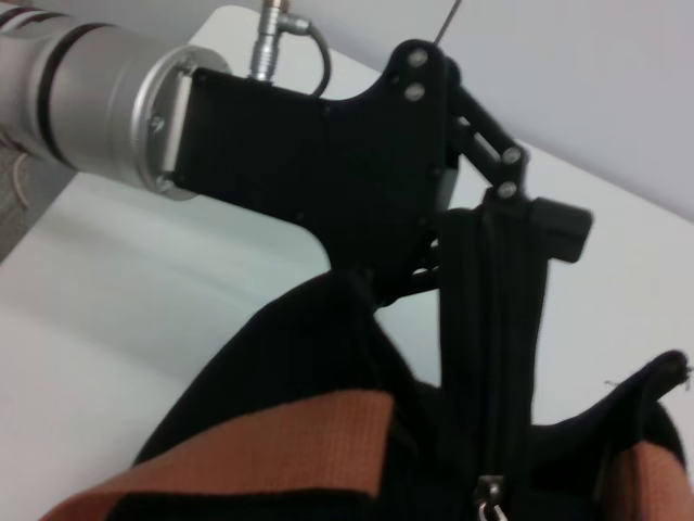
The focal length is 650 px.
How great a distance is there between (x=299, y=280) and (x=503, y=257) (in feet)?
0.834

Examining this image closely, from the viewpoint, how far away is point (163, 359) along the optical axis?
345 millimetres

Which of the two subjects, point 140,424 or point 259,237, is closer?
point 140,424

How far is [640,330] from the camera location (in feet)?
1.662

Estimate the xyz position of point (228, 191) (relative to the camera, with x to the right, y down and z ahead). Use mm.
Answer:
(-40, -22, 209)

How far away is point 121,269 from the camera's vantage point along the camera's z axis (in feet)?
1.214

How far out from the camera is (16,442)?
0.295 m

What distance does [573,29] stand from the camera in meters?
0.569

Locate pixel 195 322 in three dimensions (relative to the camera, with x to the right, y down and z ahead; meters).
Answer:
(-0.088, 0.034, 0.366)

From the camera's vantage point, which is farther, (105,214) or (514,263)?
(105,214)

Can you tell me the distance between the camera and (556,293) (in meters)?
0.496

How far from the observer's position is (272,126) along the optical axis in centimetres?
20.0

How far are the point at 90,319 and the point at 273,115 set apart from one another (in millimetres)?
198

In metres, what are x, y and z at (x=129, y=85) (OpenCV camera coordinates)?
(-0.068, -0.053, 0.199)

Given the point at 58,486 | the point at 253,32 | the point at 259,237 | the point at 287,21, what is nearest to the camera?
the point at 287,21

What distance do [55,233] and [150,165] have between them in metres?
0.191

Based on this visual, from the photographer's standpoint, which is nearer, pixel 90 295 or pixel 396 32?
pixel 90 295

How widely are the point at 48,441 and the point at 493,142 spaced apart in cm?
23.9

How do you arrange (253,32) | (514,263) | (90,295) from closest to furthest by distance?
1. (514,263)
2. (90,295)
3. (253,32)

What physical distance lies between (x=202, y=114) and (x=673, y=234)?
0.531m

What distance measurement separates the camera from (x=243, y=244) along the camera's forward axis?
413mm

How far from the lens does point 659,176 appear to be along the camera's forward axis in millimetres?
643

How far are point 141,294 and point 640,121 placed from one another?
476 millimetres
